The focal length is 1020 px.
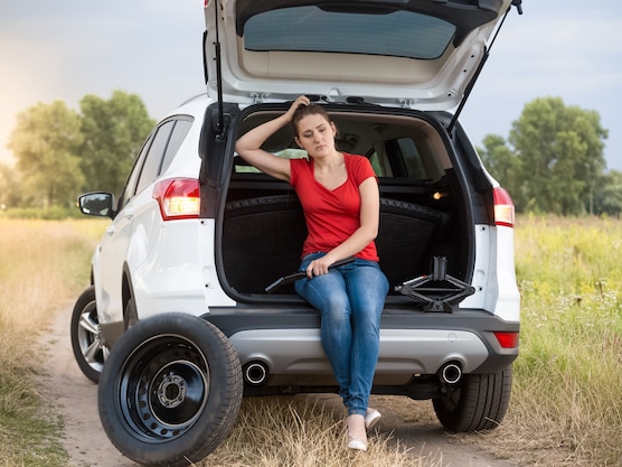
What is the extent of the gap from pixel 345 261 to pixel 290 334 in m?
0.58

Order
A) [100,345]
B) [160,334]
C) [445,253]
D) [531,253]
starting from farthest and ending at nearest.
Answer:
[531,253], [100,345], [445,253], [160,334]

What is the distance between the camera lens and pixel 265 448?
483 centimetres

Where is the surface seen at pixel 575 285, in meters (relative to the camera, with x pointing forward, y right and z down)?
(9.40, 2.43, 0.47)

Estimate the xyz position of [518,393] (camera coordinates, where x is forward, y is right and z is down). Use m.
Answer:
(6.00, 1.22, 0.94)

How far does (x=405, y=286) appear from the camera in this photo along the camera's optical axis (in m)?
4.73

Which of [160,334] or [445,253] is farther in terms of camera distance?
[445,253]

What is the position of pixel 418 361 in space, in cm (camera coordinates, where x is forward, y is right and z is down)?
(463, 49, 58)

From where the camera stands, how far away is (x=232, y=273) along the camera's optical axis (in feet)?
17.5

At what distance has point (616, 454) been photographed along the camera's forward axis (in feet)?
15.9

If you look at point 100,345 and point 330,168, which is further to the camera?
point 100,345

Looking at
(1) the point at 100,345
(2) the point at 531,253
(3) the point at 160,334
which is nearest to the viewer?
(3) the point at 160,334

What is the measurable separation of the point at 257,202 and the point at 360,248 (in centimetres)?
70

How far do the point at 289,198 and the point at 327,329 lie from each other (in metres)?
1.03

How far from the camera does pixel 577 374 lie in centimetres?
591

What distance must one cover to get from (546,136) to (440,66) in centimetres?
6044

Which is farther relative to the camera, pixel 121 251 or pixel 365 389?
pixel 121 251

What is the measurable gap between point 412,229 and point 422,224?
2.4 inches

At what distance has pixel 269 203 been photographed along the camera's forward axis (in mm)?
5326

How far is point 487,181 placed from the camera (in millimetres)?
4934

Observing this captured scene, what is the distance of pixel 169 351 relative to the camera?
4.60 meters

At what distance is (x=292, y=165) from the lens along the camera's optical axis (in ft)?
16.8

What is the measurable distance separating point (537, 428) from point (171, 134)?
250 centimetres
